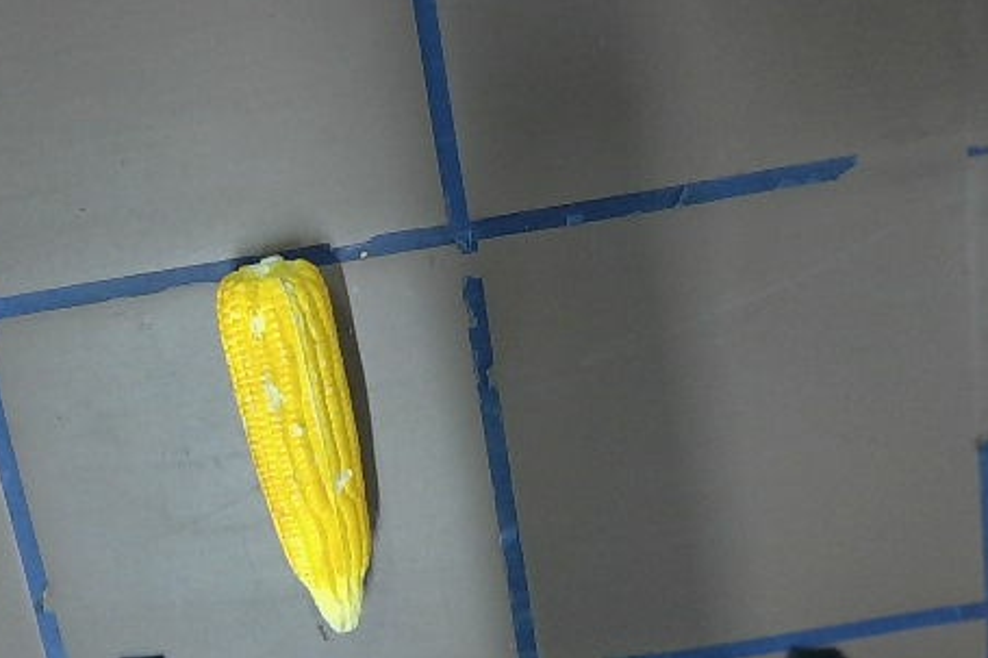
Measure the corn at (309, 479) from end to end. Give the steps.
Actual size: about 18.4 cm
Edge pixels: (262, 261), (343, 630)
Size in pixels = sqrt((343 - 262)^2 + (630 - 261)^2) = 378 px
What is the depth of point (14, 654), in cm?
52.0
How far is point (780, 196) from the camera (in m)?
0.470
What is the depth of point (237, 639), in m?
0.519
